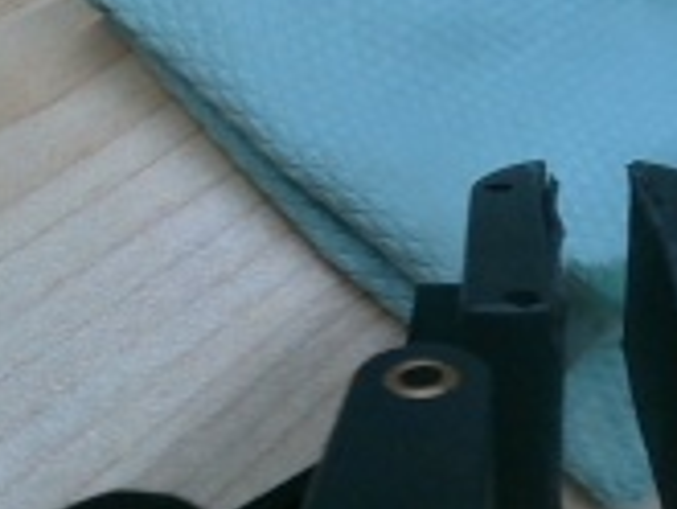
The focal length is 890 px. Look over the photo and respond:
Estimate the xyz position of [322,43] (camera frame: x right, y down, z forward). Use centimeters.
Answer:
(-0.2, -3.5, 14.8)

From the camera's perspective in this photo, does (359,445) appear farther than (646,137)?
No

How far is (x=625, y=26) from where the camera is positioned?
6.24 inches

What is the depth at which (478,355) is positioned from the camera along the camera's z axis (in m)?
0.076

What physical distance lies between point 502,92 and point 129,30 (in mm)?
61

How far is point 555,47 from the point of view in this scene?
15.5 centimetres

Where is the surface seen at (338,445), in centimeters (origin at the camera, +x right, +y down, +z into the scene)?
(0.0, 1.3, 6.5)

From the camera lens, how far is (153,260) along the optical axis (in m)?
0.139

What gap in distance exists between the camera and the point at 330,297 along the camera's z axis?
13.7 cm

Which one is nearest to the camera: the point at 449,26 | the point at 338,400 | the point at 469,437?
the point at 469,437

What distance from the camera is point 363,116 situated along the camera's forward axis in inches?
5.71

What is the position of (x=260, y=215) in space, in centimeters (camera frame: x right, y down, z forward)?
(-1.1, -0.6, 14.3)

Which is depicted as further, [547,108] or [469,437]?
[547,108]

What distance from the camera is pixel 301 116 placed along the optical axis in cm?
14.3

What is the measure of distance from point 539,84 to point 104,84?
2.85 inches

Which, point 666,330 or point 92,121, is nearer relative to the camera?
point 666,330

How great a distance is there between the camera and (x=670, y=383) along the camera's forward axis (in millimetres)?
79

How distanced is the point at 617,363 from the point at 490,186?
0.037 meters

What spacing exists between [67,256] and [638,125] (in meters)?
0.094

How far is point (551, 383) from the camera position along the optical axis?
7.5 cm

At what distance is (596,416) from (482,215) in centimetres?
3.8

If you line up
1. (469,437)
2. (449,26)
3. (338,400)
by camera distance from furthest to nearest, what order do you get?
(449,26)
(338,400)
(469,437)

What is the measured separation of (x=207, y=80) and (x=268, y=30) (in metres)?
0.013
